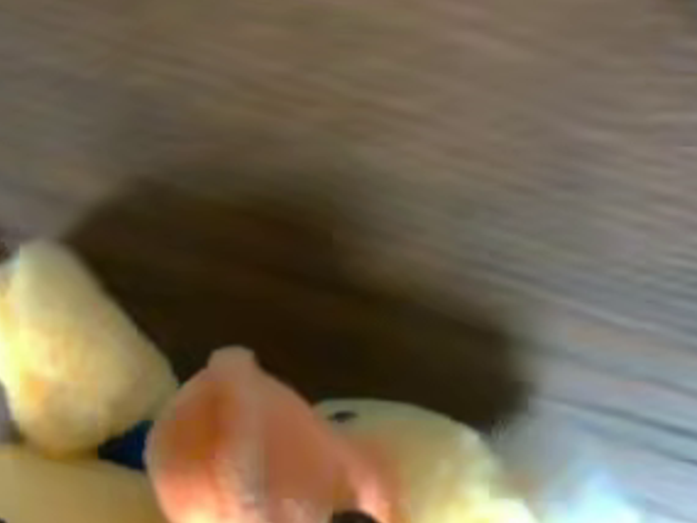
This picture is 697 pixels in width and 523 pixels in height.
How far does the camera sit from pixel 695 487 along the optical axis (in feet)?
0.46

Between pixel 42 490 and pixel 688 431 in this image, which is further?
pixel 688 431

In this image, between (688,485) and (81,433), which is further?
(688,485)

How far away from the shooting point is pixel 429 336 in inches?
5.26

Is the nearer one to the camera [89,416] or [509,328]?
[89,416]

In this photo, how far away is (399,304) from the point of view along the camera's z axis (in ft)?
0.43

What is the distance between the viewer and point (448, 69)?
125 mm

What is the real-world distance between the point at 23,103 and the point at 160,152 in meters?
0.02

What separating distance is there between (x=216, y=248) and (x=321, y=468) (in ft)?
0.15

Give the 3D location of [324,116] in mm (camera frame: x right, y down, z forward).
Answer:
(-4, -23, 126)

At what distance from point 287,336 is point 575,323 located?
0.04 m

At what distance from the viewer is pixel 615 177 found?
0.423ft

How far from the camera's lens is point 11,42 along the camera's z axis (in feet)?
0.40

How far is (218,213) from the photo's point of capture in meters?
0.13

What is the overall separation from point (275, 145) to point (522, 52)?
39mm

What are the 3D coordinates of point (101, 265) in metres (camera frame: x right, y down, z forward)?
(-0.042, 0.001, 0.130)

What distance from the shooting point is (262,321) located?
5.22 inches

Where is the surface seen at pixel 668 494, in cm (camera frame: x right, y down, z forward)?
(5.0, 3.8, 14.0)

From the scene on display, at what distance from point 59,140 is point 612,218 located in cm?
8.7

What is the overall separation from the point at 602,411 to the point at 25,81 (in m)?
0.11

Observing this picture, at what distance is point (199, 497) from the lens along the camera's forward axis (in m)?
0.09
